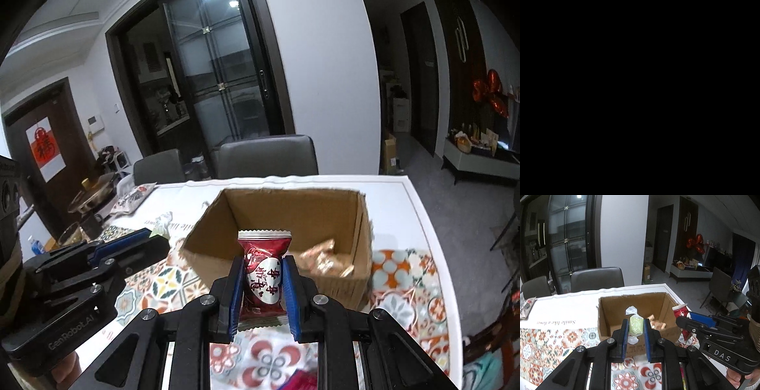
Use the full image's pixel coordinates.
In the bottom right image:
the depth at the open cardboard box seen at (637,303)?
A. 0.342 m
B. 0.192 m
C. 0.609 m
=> A
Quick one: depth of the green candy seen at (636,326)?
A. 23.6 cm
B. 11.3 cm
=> B
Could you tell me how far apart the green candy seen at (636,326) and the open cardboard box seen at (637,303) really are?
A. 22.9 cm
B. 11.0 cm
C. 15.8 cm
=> A
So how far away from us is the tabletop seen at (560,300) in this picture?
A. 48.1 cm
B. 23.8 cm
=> A
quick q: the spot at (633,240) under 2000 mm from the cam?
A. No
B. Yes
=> B
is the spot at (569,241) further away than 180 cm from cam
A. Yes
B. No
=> B
